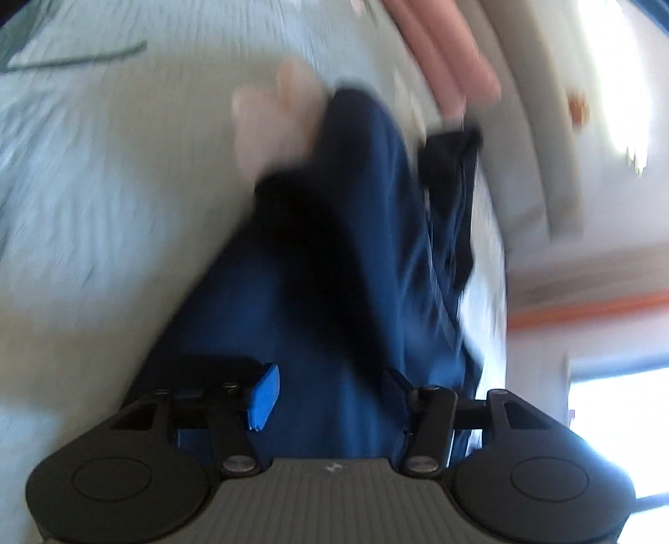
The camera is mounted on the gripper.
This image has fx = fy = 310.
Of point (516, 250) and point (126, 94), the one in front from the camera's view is point (126, 94).
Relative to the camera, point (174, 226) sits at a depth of 11.6 cm.
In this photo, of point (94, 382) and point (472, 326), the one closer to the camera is point (94, 382).
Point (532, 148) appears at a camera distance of 121.5 cm.
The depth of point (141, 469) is 5.1 cm.
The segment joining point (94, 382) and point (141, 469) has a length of 5.1 cm.
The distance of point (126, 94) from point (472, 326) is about 69.1 cm.
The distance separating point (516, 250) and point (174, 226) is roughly 207.8 cm.
